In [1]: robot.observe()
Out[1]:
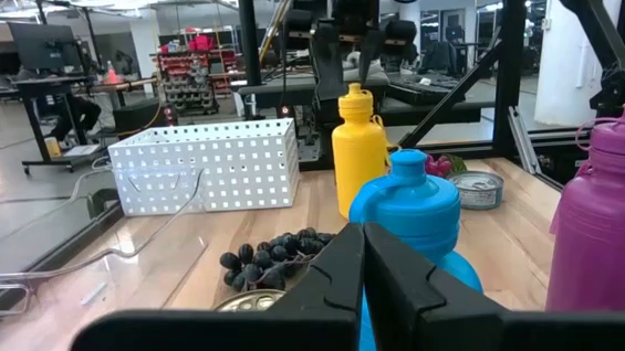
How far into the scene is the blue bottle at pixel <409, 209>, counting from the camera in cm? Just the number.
15.5

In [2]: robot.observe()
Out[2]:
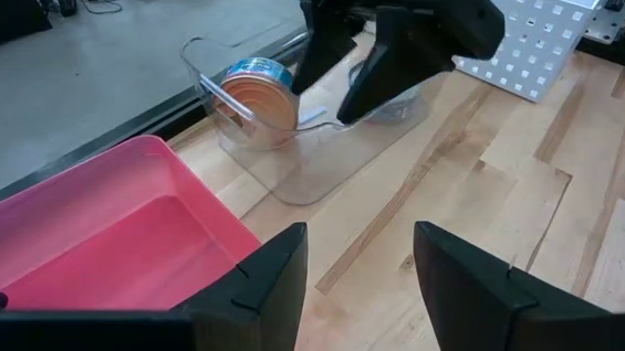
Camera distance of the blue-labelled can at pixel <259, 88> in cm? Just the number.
30.7

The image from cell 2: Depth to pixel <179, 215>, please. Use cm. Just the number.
33.3

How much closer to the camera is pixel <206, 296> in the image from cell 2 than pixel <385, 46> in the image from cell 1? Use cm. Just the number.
46.8

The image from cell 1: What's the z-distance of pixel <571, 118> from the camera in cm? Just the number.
345.5

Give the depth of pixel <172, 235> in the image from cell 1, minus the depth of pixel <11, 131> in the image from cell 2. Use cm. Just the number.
-111.0

